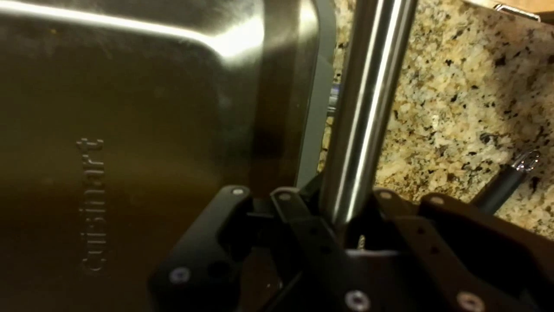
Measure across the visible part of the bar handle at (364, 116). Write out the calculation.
True span ≈ 1.8 cm
Edges: (337, 111), (387, 120)
Apparent span = sqrt((387 - 337)^2 + (120 - 111)^2) = 51 px
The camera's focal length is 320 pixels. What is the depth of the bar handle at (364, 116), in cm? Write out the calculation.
Distance = focal length * true span / apparent span = 320 * 1.8 / 51 = 11.3 cm
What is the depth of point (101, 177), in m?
0.163
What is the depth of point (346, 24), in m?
0.297
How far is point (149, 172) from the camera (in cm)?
16.6
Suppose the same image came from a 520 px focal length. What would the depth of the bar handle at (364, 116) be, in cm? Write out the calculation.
Distance = focal length * true span / apparent span = 520 * 1.8 / 51 = 18.4 cm
